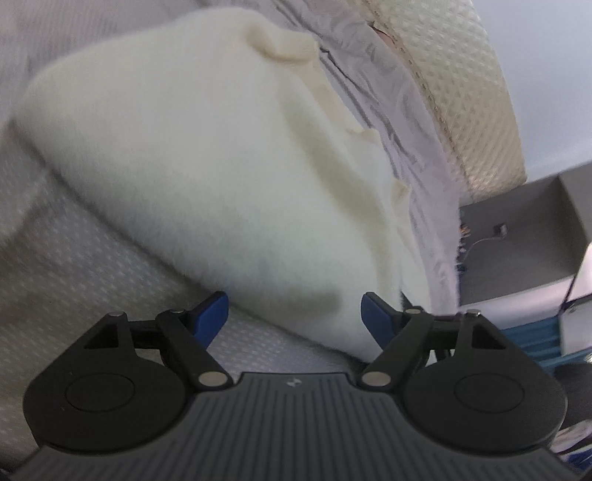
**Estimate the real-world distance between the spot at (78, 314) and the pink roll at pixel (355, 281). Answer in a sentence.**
This image doesn't seem to have a pink roll in it.

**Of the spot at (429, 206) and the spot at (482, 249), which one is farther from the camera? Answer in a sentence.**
Of the spot at (482, 249) and the spot at (429, 206), the camera is farther from the spot at (482, 249).

